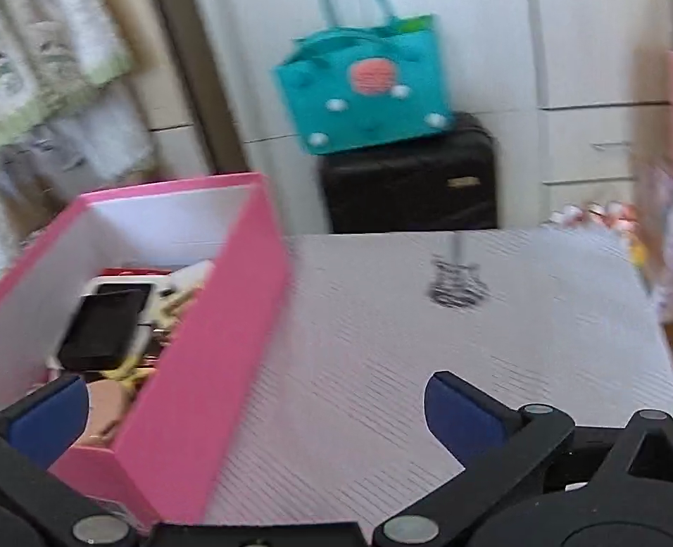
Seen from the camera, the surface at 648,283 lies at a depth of 1139 millimeters.
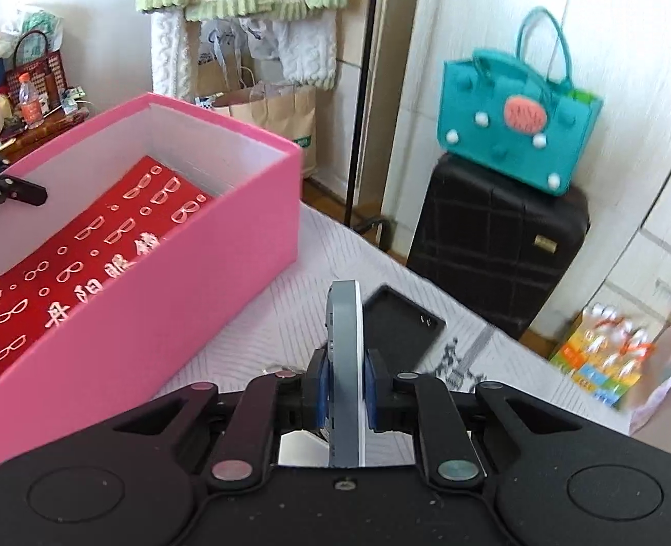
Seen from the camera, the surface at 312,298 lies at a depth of 311 millimeters.
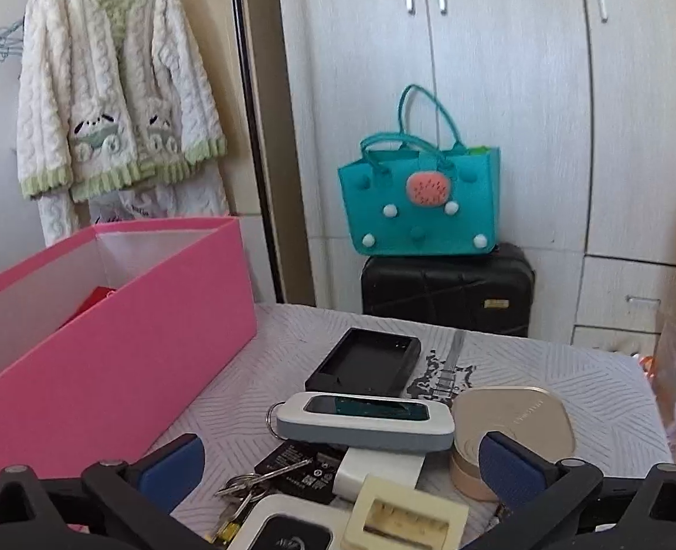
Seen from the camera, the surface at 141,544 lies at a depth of 55 millimeters.
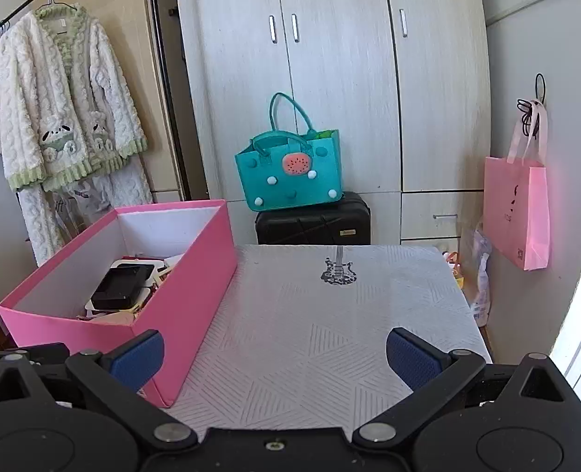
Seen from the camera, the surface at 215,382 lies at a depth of 329 millimeters.
